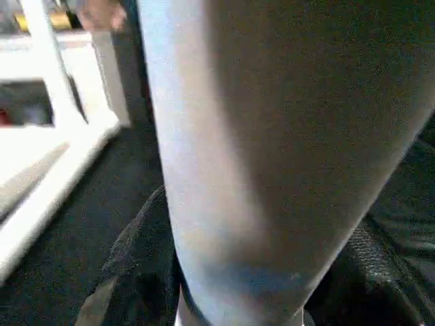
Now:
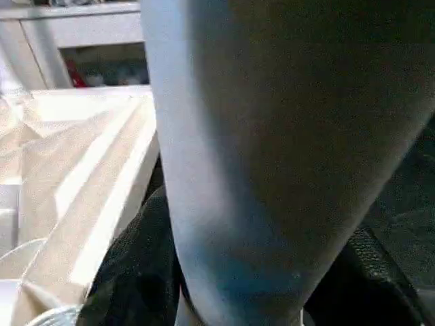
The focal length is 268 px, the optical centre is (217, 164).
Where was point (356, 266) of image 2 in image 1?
on the gripper
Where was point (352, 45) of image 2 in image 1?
on the gripper
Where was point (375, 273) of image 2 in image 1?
on the gripper
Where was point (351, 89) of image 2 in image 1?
on the gripper
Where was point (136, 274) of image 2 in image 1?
on the gripper
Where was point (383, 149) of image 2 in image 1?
on the gripper
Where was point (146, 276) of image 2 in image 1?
on the gripper
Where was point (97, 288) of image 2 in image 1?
on the gripper
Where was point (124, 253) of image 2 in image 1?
on the gripper
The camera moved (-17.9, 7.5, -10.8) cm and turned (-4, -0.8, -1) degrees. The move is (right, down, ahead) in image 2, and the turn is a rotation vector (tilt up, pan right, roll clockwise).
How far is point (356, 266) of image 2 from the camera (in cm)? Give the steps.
In image 1: it moves with the camera, so can't triangulate
Depth ≈ 6.7 cm
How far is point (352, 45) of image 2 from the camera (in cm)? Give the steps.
In image 1: it moves with the camera, so can't triangulate
Depth ≈ 3.5 cm
